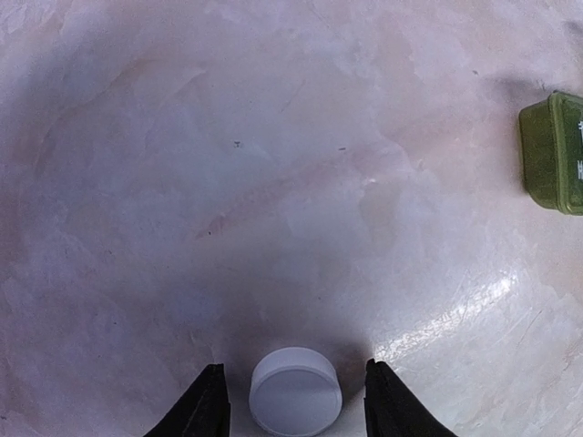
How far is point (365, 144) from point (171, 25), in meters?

0.081 m

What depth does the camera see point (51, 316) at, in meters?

0.096 m

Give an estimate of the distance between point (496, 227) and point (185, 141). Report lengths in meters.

0.110 m

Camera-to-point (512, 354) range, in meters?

0.099 m

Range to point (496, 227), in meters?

0.099 m

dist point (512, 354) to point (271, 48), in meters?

0.146 m

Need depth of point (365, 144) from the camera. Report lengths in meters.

0.097 m

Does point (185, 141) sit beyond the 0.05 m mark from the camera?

yes

